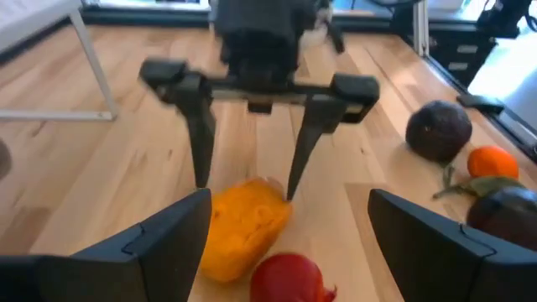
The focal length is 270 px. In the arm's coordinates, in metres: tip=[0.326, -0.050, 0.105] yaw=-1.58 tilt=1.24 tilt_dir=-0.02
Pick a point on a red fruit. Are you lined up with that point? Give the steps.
Red fruit: at (285, 277)
Where the gripper would land if lowered straight down: (283, 290)
Error right in the image ≈ 0.002 m
Error up in the image ≈ 0.008 m
Image right, in the arm's axes = (cos(yaw), sin(yaw)) = (cos(-1.58), sin(-1.58)) = (-0.009, -1.000)
Image up, in the arm's axes = (-sin(yaw), cos(yaw)) = (1.000, -0.009)
Move = error right × image right + error up × image up = 0.002 × (-0.009, -1.000) + 0.008 × (1.000, -0.009) = (0.008, -0.002) m
Target = tip + move = (0.326, -0.050) + (0.008, -0.002) = (0.334, -0.052) m
Length of the move = √(0.008² + (-0.002)²) = 0.008 m
Lined up (within 0.02 m)? 0.008 < 0.02, so yes
